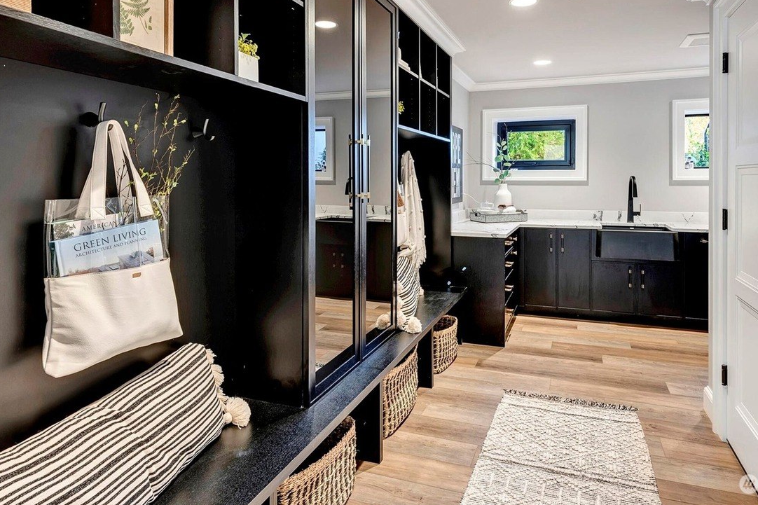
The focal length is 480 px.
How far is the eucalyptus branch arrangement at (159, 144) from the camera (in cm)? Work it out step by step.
Edge pixels: (150, 100), (171, 194)
Actual size ≈ 31.2 cm
Size in the image = √((171 − 150)² + (194 − 100)²) = 96 px
Depth = focal length × actual size ÷ size in the image = 480 × 31.2 ÷ 96 = 156.0 cm
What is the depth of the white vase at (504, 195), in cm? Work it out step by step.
Edge pixels: (503, 182), (503, 208)
Actual size ≈ 27.1 cm
Size in the image = 208 − 182 = 26 px
Depth = focal length × actual size ÷ size in the image = 480 × 27.1 ÷ 26 = 500.3 cm
